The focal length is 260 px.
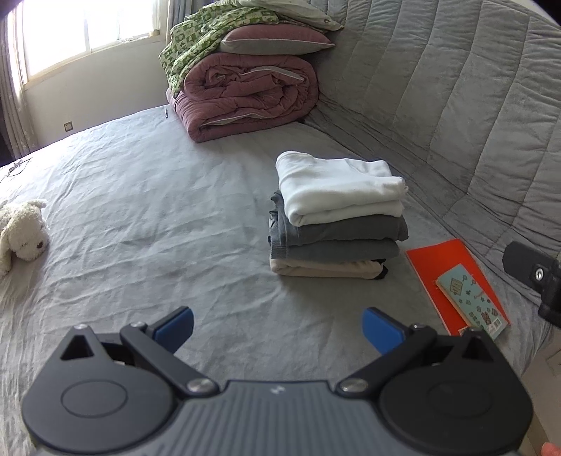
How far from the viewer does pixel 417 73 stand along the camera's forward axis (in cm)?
51.8

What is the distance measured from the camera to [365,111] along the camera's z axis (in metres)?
0.712

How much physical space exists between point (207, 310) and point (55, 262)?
0.395 m

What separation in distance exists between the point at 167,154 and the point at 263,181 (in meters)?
0.367

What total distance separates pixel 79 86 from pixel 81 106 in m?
0.196

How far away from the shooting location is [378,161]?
41.5cm

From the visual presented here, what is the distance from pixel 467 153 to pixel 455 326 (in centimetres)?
38.9

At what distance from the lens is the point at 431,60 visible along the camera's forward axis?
1.541ft

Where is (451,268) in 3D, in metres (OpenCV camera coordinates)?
(0.348, 0.042, 0.439)

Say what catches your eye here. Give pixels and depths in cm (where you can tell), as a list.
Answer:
- mauve pillow (276, 40): 66.3 cm
- bright window (81, 31)
- small illustrated booklet (473, 298): 38.1 cm
- green patterned blanket (196, 38): 75.2 cm
- white plush dog (25, 235)
- wide bed (140, 210): 55.5 cm

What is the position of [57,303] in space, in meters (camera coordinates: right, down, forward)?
(-0.420, 0.108, 0.362)

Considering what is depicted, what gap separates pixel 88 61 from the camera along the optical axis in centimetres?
135.7

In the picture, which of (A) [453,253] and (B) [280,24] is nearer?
(A) [453,253]

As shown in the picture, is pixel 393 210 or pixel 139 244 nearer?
pixel 393 210

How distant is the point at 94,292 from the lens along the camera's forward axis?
39.3cm

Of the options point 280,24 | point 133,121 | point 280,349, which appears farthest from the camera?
point 133,121

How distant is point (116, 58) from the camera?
1480mm

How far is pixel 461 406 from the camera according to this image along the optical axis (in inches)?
1.72
